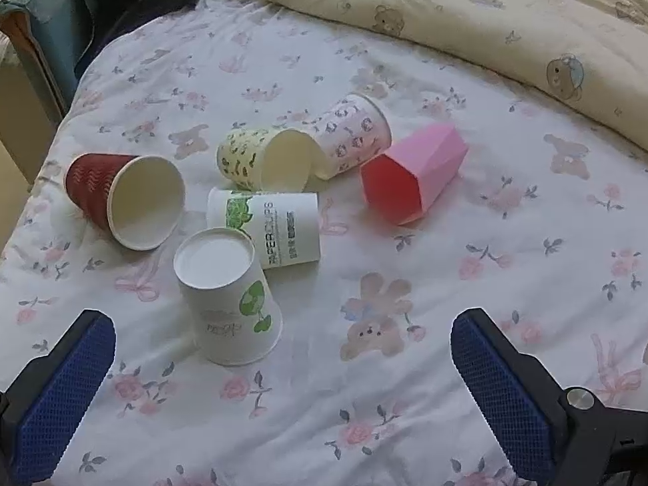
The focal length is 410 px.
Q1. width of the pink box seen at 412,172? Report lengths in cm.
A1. 5.7 centimetres

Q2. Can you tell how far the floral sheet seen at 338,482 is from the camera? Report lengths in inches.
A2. 7.5 inches

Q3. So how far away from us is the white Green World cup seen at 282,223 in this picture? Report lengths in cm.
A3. 29.5 centimetres

